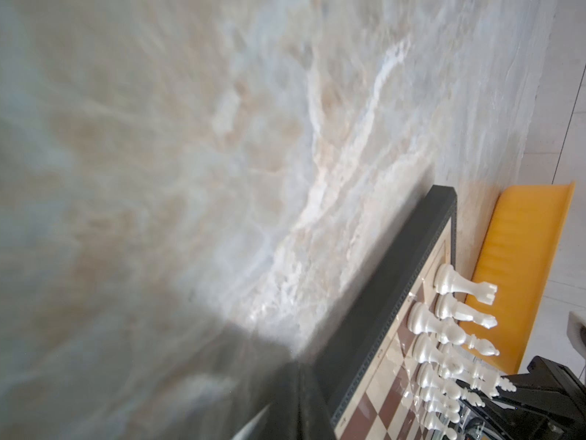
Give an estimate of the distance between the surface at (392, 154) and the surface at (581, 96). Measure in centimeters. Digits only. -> 53.9
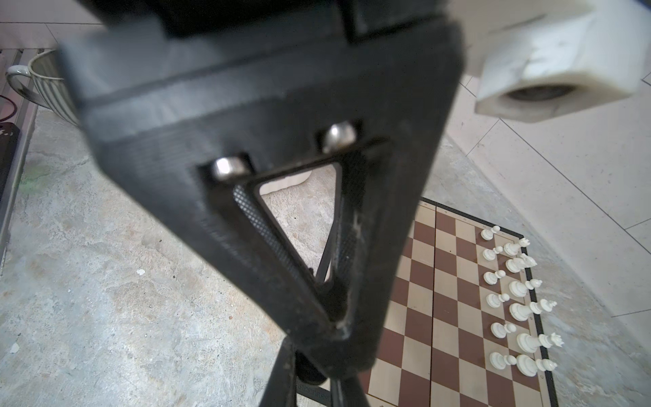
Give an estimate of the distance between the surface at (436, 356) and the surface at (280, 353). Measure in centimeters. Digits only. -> 25.0
